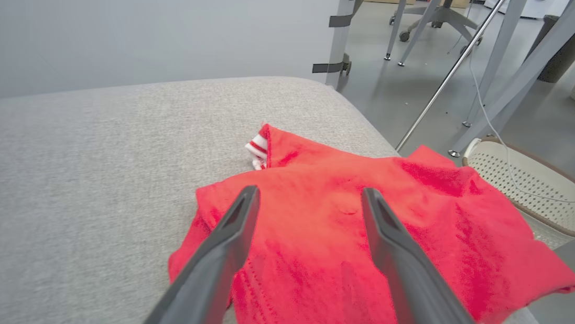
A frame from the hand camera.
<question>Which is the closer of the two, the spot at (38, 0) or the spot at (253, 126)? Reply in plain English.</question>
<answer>Between the spot at (38, 0) and the spot at (253, 126), the one more in the foreground is the spot at (253, 126).</answer>
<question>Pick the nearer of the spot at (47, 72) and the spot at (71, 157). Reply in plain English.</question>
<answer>Of the two, the spot at (47, 72) and the spot at (71, 157), the one nearest the camera is the spot at (71, 157).</answer>
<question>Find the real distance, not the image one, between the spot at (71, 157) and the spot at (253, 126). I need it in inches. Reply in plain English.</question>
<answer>Going straight from the spot at (71, 157) to the spot at (253, 126) covers 6.1 in.</answer>
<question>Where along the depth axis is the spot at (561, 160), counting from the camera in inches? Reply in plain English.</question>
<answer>The spot at (561, 160) appears at a camera distance of 46.0 in.</answer>
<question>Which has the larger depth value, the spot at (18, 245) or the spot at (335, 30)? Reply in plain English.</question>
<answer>Of the spot at (18, 245) and the spot at (335, 30), the more distant from the viewpoint is the spot at (335, 30).</answer>
